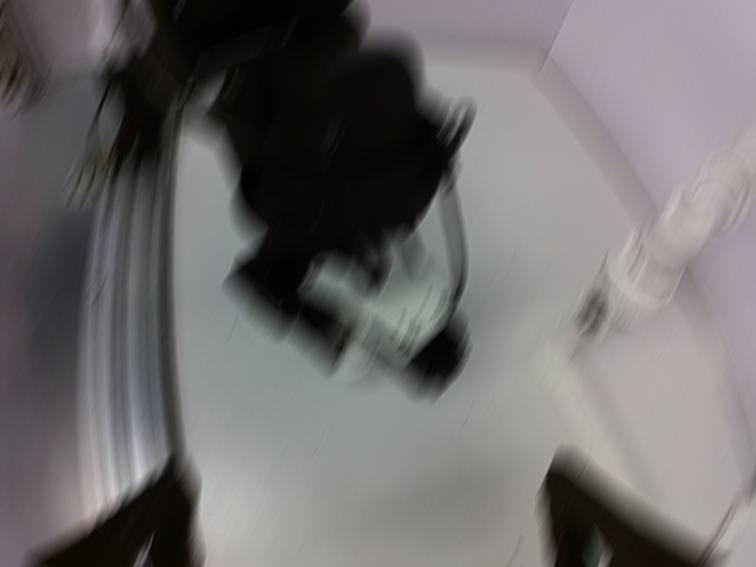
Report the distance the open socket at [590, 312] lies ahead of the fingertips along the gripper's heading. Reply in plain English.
Still 189 millimetres.
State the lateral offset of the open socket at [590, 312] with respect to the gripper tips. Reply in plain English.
Just about 173 millimetres to the right.
